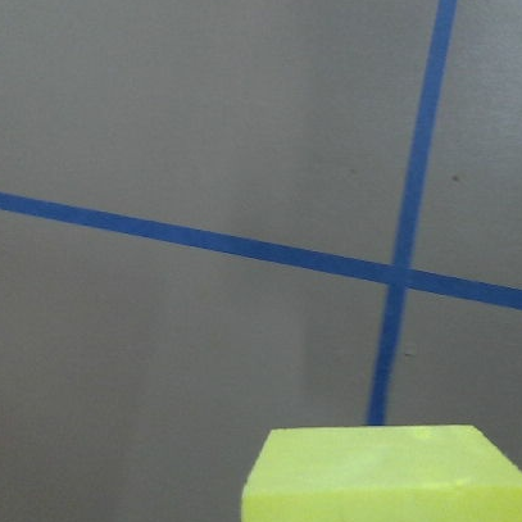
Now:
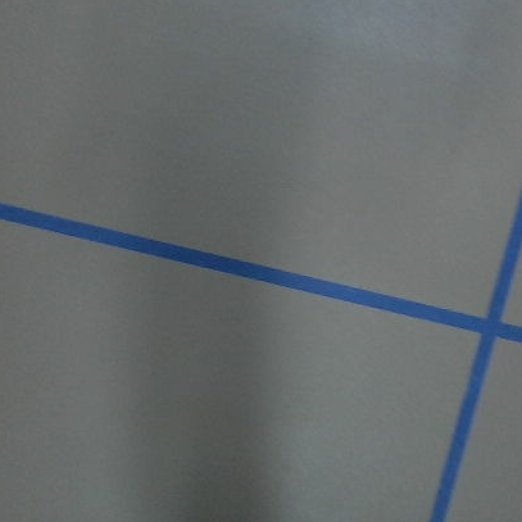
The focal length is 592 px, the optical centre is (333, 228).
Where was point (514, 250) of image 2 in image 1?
out of view
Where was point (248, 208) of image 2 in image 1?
out of view
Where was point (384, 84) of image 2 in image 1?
out of view
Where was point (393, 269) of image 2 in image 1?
out of view
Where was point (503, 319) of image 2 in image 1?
out of view
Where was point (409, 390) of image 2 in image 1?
out of view
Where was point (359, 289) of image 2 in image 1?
out of view
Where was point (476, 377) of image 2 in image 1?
out of view
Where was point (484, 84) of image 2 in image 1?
out of view
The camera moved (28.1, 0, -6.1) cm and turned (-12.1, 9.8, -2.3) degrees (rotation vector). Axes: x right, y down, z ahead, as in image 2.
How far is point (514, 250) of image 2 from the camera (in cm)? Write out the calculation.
In image 1: out of view, so can't triangulate
Depth by eye ~ 38.0 cm
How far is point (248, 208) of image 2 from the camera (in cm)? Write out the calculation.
In image 1: out of view, so can't triangulate
Depth by eye ~ 37.4 cm
